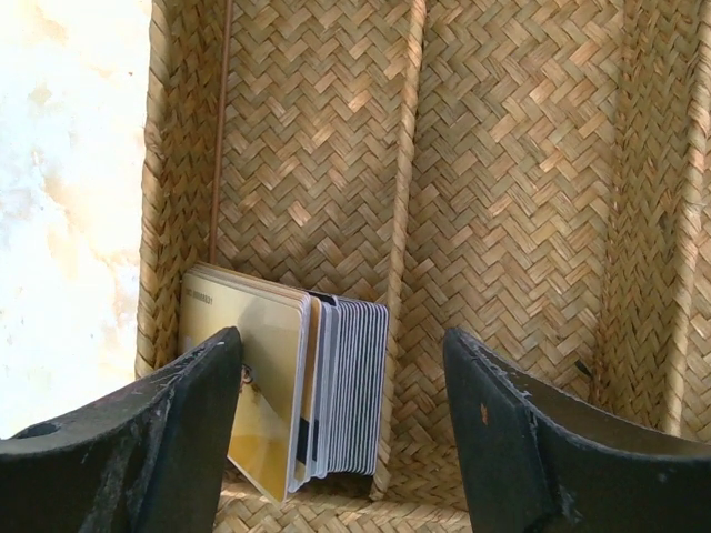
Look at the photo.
Query: How far is the point at (287, 101) from me, looking through this camera, in millimeters? Roughly is fine. Answer in JSON.
Result: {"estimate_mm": 209}
Query: Which is further into the scene, the point at (189, 86) or the point at (138, 219)? Answer in JSON.
Result: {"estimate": "point at (138, 219)"}
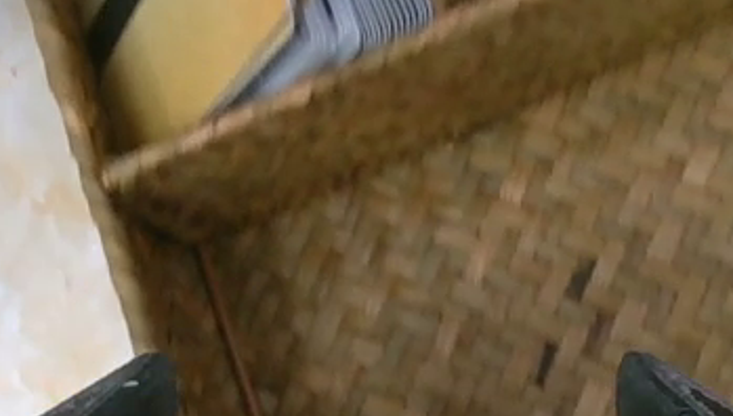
Query: How far is the point at (305, 209) from me, looking through this camera, in millimeters? Roughly is fine. Answer in JSON.
Result: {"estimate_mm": 241}
